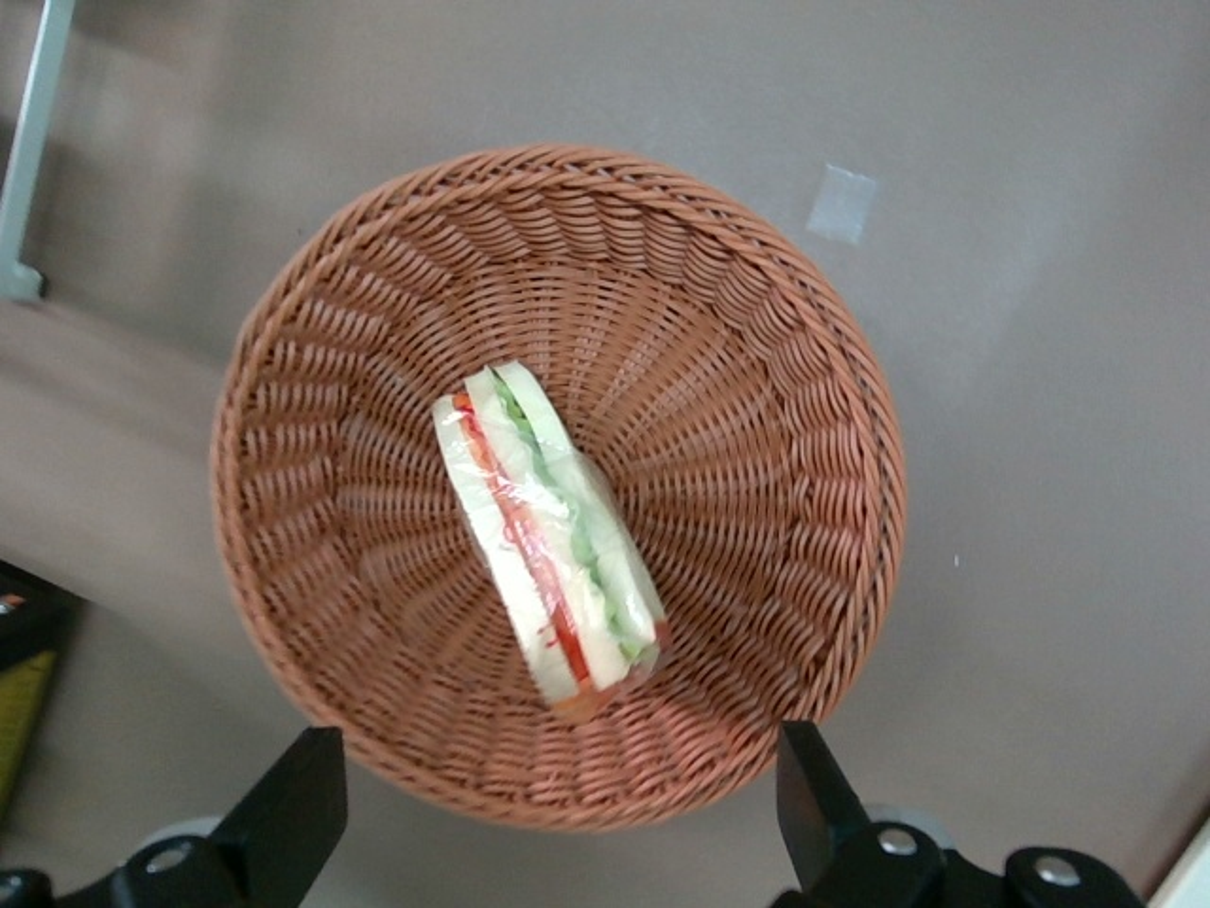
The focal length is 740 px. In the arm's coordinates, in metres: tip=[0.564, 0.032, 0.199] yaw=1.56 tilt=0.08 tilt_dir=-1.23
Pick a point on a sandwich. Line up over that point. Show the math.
Sandwich: pixel (545, 538)
Where the gripper would land: (595, 557)
Offset right in the picture ~ -0.019 m
Offset up in the picture ~ 0.005 m
Picture right, in the arm's axes = (cos(yaw), sin(yaw)) = (cos(1.56), sin(1.56)) = (0.011, 1.000)
Picture up, in the arm's axes = (-sin(yaw), cos(yaw)) = (-1.000, 0.011)
Move = offset right * picture right + offset up * picture up = -0.019 * (0.011, 1.000) + 0.005 * (-1.000, 0.011) = (-0.005, -0.019) m
New position = tip + move = (0.564, 0.032) + (-0.005, -0.019) = (0.559, 0.013) m
Distance to move = sqrt((-0.005)**2 + (-0.019)**2) = 0.01965 m
Lined up to begin with (within 0.02 m)? 0.01965 < 0.02, so yes
